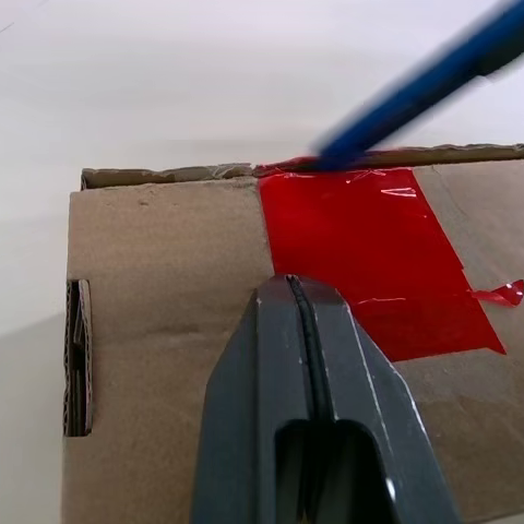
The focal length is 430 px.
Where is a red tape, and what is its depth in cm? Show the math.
Position in the image: (373, 257)
Edge pixels: (281, 173), (497, 337)
Size in the image = √((497 - 281)² + (337 - 173)²) = 271 px
Actual size ≈ 7.1 cm
Distance = focal length × actual size / size in the image = 430 × 7.1 / 271 = 11.3 cm
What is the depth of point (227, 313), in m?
0.10
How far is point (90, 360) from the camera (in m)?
0.09
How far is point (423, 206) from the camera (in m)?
0.13
